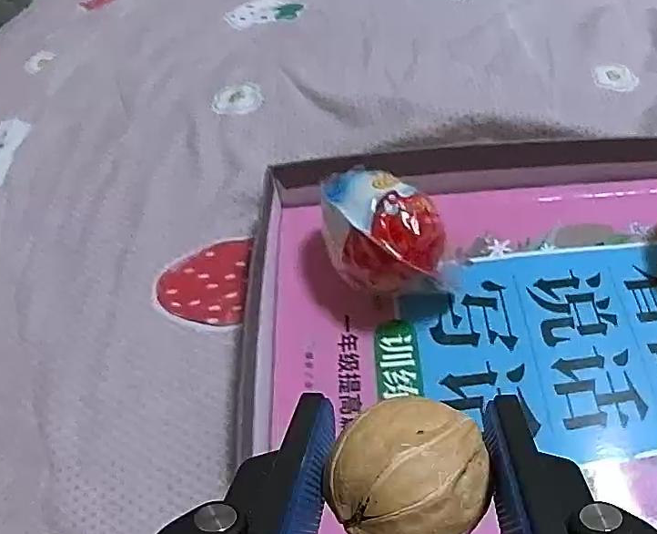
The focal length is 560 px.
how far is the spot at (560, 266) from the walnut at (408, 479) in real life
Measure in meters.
0.203 m
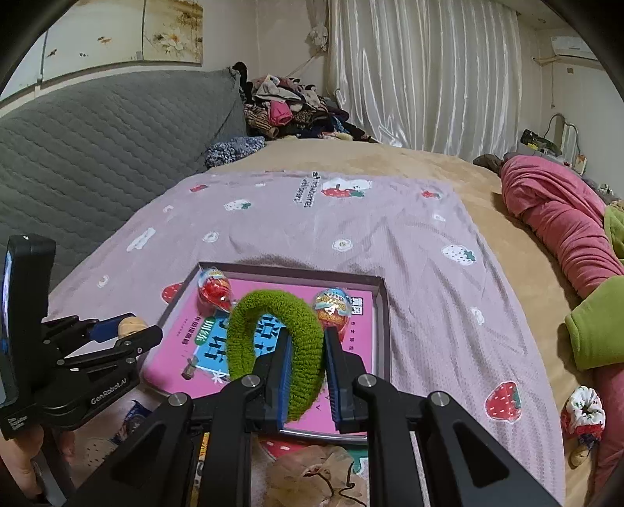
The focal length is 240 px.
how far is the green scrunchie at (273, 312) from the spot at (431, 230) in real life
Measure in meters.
0.458 m
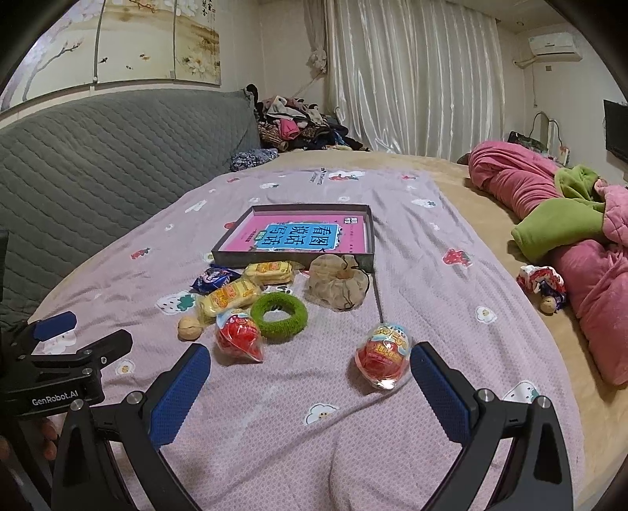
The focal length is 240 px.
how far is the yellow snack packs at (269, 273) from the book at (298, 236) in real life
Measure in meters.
0.159 m
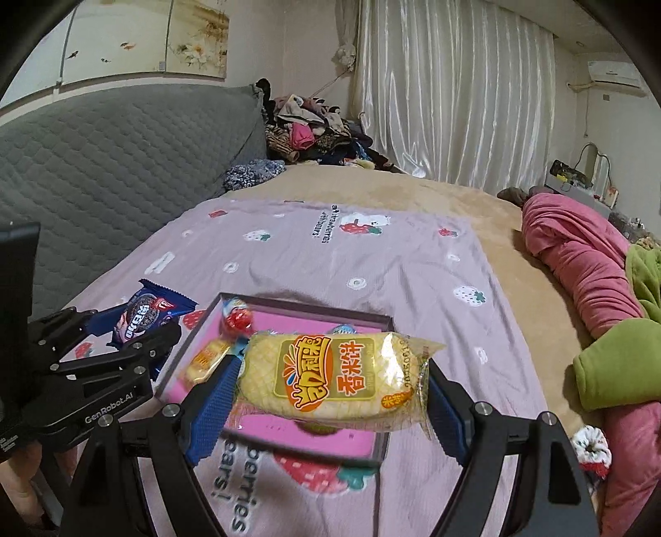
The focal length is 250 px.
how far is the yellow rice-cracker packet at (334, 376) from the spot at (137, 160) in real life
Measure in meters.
0.955 m
